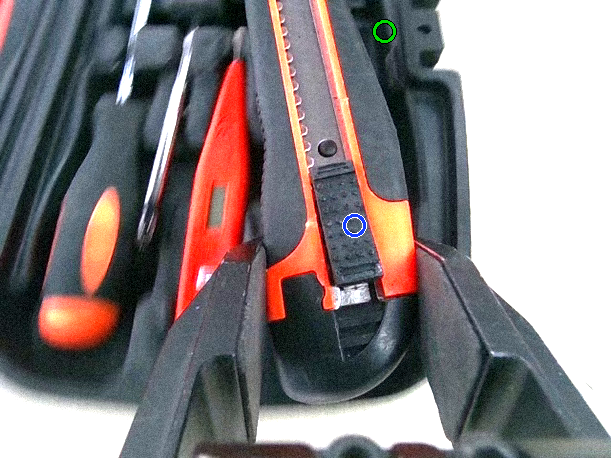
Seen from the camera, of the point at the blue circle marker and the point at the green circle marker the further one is the point at the green circle marker.
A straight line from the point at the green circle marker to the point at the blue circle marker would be 0.102 m long.
